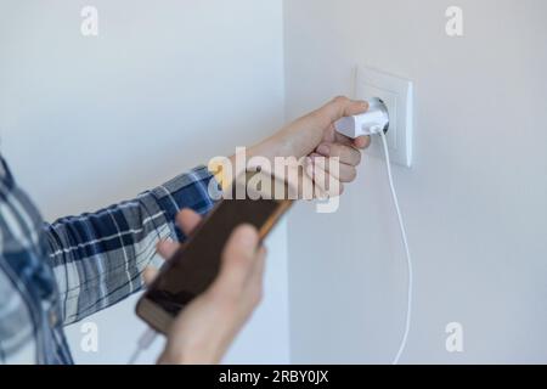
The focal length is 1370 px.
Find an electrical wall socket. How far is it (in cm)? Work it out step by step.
Position in the image: (395, 108)
Endpoints: (374, 69), (409, 167)
Span in pixels = √((409 − 374)² + (167 − 69)²) = 104 px
Real span ≈ 9.0 cm
Depth = focal length × real span ÷ span in pixels = 1370 × 9.0 ÷ 104 = 118.6 cm
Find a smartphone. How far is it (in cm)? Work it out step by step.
Position in the image: (212, 246)
Endpoints: (144, 320), (275, 178)
Span in pixels = √((275 − 144)² + (320 − 178)²) = 193 px
Real span ≈ 14.0 cm
Depth = focal length × real span ÷ span in pixels = 1370 × 14.0 ÷ 193 = 99.4 cm
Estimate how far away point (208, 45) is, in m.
1.345
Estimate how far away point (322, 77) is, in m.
1.313
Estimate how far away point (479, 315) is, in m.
1.167
